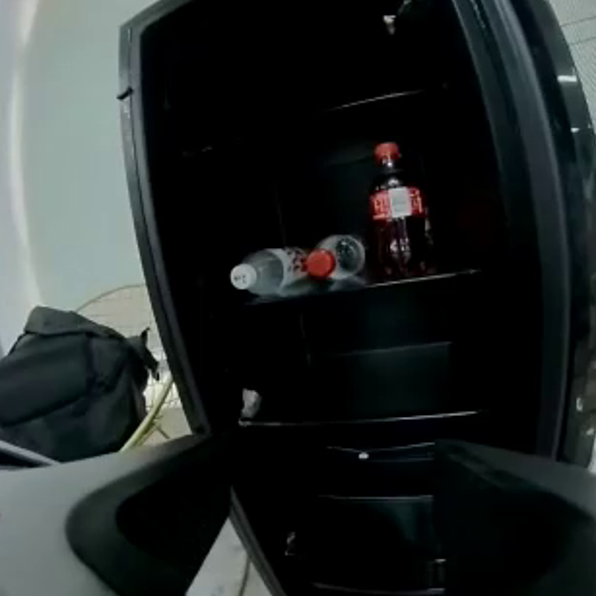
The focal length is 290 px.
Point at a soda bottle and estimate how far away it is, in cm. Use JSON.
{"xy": [389, 230], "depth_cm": 33.9}
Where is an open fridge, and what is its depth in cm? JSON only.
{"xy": [352, 375], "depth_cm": 56.1}
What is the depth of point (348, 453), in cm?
62.1
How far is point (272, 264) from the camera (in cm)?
40.0
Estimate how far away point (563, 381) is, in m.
0.173
